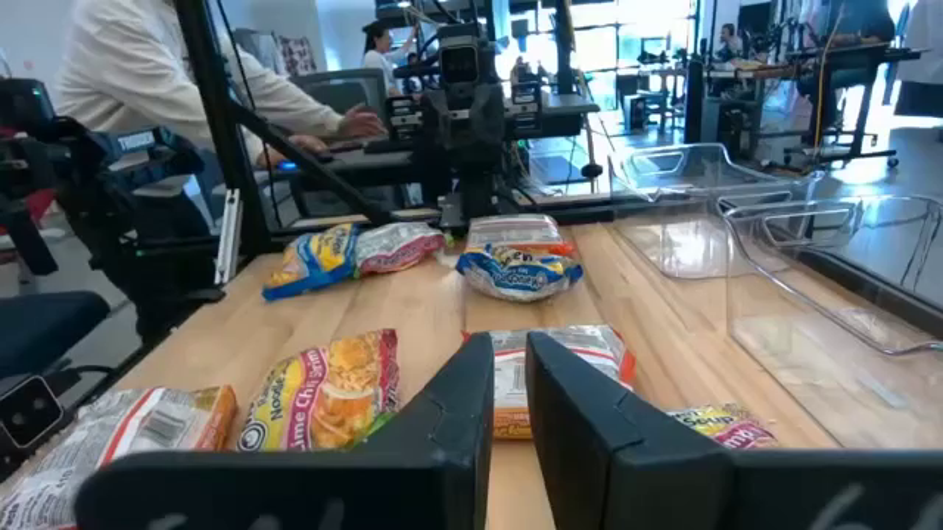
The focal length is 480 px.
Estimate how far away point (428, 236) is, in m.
0.67
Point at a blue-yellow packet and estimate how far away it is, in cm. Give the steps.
Pixel: (318, 264)
Opposite edges: (273, 273), (354, 248)
Size in the image = √((354 − 273)² + (273 − 248)²) = 85 px
Physical size ≈ 10.8 cm
Distance from the camera = focal length × physical size ÷ size in the image = 480 × 10.8 ÷ 85 = 61.0 cm
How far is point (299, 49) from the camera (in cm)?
432.7
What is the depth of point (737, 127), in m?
4.12
